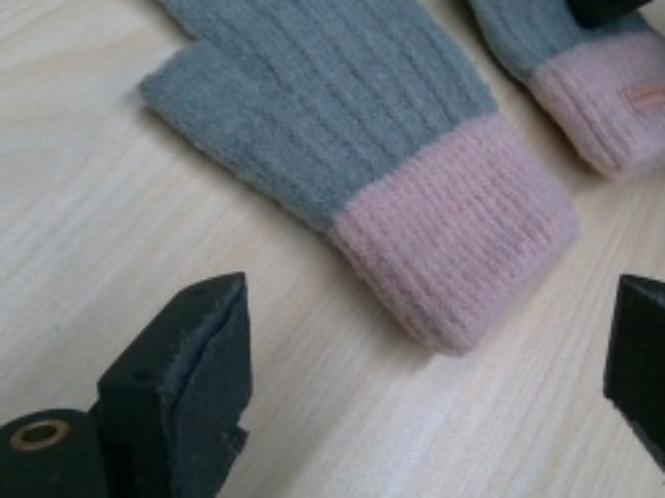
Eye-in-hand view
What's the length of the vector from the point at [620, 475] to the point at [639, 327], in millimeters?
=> approximately 111 mm
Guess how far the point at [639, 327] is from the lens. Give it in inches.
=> approximately 3.6 in
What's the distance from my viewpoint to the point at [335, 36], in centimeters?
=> approximately 19.2 cm
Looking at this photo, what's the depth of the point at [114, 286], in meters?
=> approximately 0.150 m
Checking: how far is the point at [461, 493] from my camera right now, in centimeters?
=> approximately 15.6 cm
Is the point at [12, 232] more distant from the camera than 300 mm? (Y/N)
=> N
